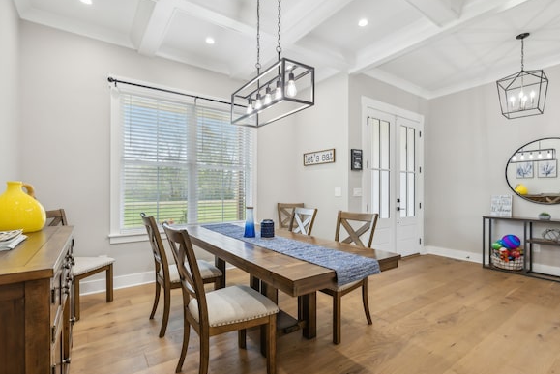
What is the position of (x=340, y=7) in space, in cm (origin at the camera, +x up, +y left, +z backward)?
(162, -55, -253)

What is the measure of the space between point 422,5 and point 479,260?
380 centimetres

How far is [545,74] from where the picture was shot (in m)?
3.56

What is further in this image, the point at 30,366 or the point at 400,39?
the point at 400,39

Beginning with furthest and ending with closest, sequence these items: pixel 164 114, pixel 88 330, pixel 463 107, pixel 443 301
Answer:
pixel 463 107, pixel 164 114, pixel 443 301, pixel 88 330

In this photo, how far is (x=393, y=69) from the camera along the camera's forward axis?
13.5 ft

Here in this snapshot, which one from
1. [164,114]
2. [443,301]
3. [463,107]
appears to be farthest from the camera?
[463,107]

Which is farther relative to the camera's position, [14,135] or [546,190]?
[546,190]

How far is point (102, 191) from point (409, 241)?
4.57m

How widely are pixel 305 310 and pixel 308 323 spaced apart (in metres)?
0.09

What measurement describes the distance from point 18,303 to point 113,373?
3.85 ft

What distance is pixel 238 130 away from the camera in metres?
4.18

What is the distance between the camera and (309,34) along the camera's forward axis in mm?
3320

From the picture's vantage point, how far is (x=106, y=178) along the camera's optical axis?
3.25 m

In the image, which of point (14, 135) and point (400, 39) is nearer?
point (14, 135)

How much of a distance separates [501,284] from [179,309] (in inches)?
147

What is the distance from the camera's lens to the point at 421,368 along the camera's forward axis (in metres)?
1.77

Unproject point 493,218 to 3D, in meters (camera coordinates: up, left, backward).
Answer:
(-0.46, -3.10, -3.92)

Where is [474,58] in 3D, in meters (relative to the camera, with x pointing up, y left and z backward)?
(1.75, -2.66, -3.76)

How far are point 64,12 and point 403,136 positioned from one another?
15.4 ft

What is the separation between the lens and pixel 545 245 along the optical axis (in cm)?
365

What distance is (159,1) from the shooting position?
2522 millimetres

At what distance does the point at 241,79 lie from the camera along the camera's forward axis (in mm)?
4184
